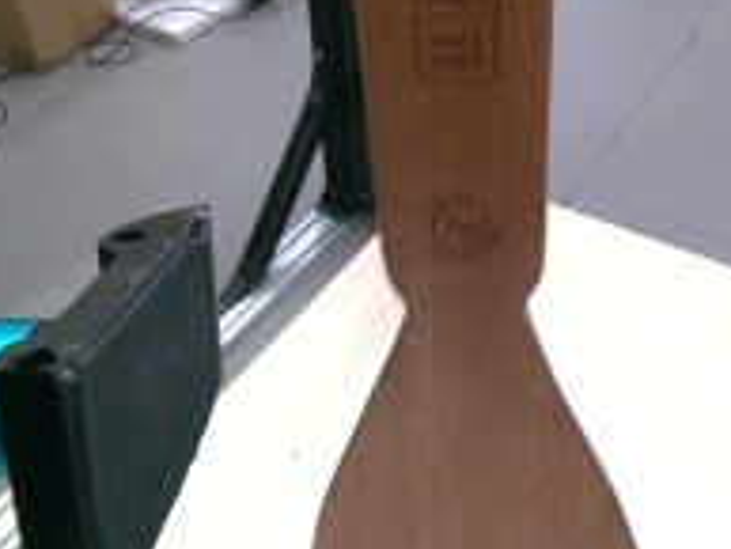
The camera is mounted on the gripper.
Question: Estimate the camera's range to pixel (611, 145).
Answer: 68.0 inches

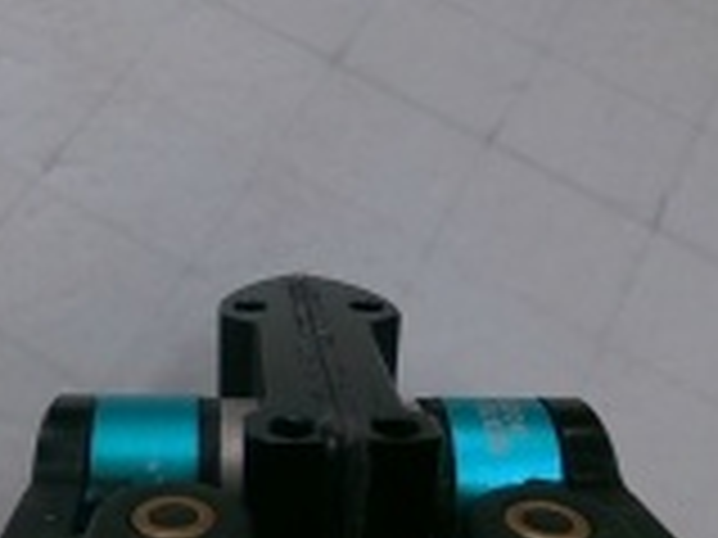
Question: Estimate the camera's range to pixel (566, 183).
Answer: 5.5 inches

